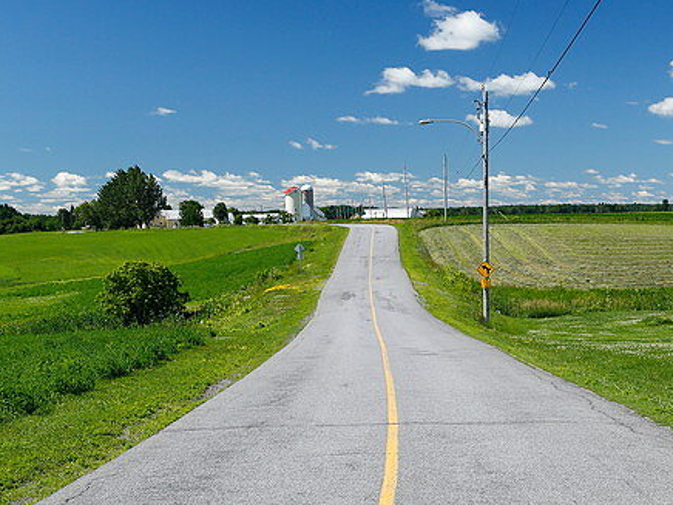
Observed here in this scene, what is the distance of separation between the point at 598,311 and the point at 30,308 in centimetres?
3969

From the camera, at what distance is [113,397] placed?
15.3 meters

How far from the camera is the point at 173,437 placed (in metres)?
11.1

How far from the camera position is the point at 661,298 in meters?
45.9

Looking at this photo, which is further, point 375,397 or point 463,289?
point 463,289

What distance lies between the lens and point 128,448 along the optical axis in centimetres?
1063

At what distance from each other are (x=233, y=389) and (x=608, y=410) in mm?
7553

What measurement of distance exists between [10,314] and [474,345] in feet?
122

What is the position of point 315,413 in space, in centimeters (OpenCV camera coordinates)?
(-32, 266, 1253)

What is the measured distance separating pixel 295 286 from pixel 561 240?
3043 centimetres

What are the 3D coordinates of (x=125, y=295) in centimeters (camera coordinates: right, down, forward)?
(-1031, 220, 3819)

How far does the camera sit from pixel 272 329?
32.0m

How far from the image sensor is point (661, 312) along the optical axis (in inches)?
1564

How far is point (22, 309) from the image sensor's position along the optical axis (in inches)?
2186

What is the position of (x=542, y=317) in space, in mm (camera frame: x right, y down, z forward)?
(11245, 3573, 40655)

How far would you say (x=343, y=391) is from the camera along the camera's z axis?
14.9m

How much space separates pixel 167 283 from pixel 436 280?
25955mm

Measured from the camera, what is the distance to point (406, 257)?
79.0 metres

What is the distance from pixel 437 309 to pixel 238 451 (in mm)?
32069
